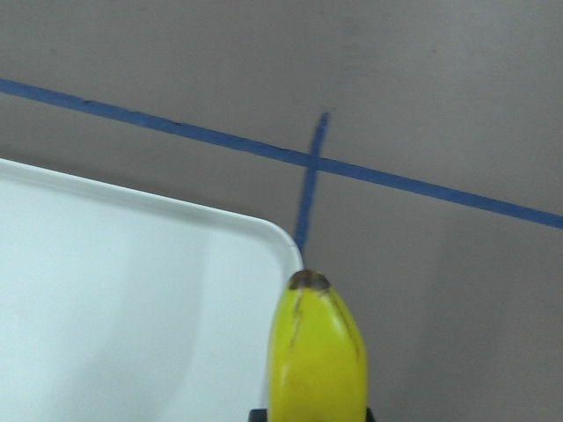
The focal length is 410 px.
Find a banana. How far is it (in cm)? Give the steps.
Pixel: (318, 367)
Edges: (268, 345), (363, 345)
Span in pixels = 363 - 268 = 95 px
Physical span ~ 3.0 cm
Depth = focal length * physical span / span in pixels = 410 * 3.0 / 95 = 12.9 cm
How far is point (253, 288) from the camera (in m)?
0.282
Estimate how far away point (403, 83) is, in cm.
31.7
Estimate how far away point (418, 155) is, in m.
0.312
